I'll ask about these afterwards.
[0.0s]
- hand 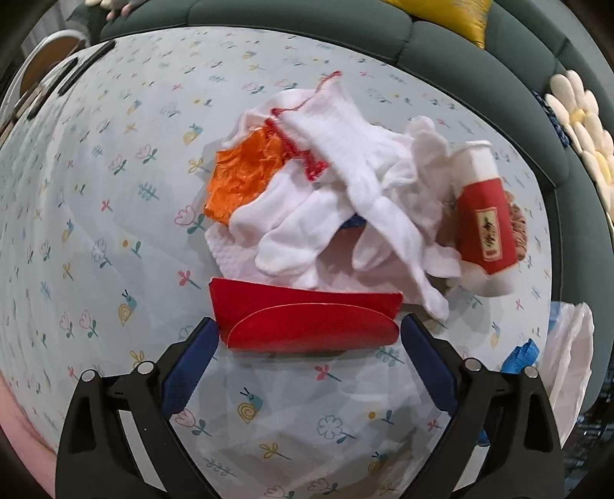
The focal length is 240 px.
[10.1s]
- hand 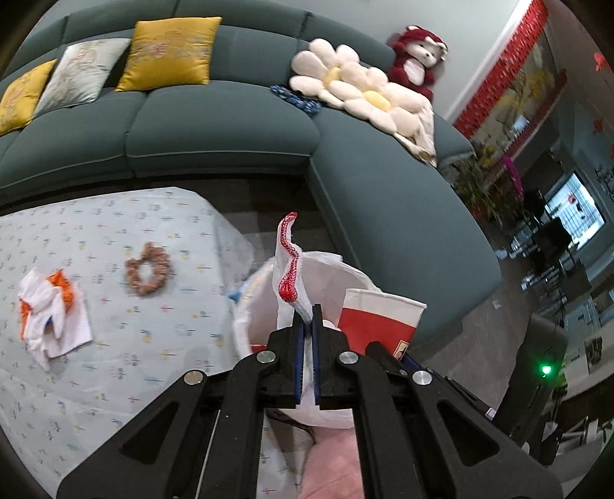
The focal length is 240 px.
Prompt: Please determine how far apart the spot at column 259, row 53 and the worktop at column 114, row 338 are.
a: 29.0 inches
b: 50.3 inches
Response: b: 50.3 inches

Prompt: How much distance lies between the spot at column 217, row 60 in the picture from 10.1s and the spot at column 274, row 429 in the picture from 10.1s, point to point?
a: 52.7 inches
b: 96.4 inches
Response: a: 52.7 inches

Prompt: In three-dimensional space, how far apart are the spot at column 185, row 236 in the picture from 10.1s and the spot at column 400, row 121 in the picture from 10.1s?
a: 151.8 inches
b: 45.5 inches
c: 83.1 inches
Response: b: 45.5 inches

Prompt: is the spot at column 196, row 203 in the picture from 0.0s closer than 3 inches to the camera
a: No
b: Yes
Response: a: No

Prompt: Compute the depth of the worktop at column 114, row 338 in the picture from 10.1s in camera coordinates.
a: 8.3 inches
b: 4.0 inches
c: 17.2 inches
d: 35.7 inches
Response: a: 8.3 inches

